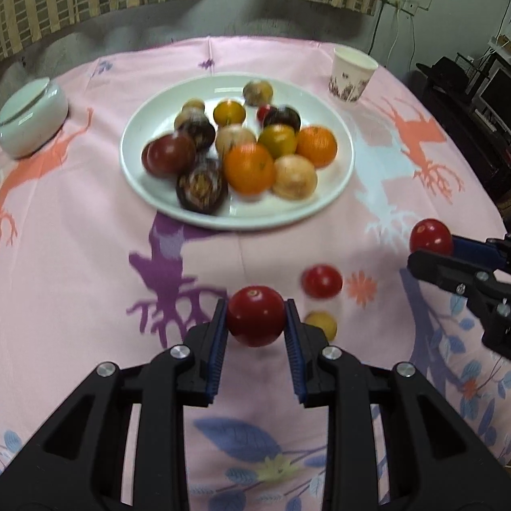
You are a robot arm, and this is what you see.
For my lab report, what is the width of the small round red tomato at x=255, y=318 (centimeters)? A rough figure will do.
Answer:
3
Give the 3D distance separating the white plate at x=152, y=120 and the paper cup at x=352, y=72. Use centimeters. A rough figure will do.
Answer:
28
